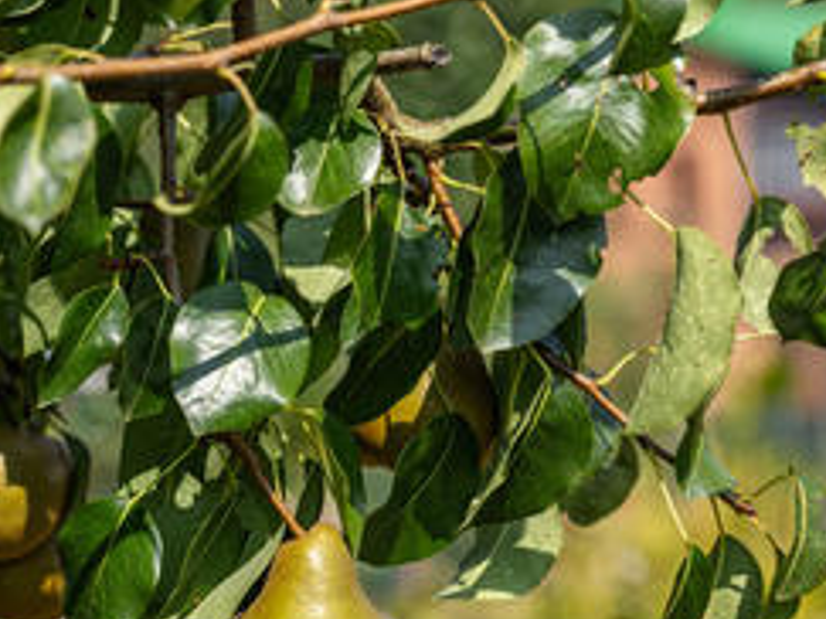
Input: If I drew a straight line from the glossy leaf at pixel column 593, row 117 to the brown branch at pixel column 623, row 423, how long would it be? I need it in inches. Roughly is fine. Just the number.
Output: 6
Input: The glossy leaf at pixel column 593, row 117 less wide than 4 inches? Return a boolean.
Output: True
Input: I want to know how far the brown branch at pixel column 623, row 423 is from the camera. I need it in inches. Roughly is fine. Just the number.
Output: 40
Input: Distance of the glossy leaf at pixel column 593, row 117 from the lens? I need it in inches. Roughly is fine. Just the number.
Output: 37
